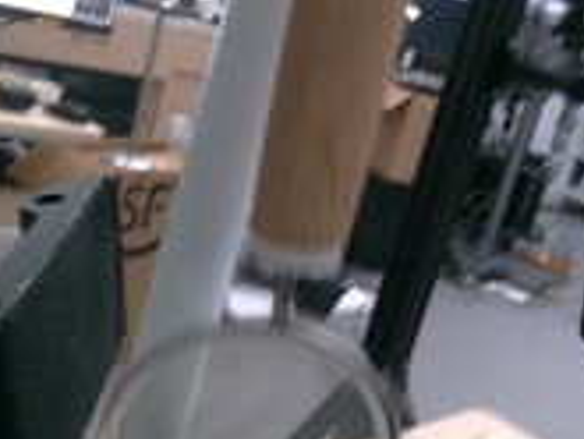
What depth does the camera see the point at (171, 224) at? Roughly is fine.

182 mm

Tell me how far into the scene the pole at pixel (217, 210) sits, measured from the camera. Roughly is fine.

177 mm

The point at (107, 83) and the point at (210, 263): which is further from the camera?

The point at (107, 83)

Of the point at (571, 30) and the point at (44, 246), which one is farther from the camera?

The point at (571, 30)

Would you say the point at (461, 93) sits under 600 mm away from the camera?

No

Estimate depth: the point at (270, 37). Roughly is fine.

169 mm

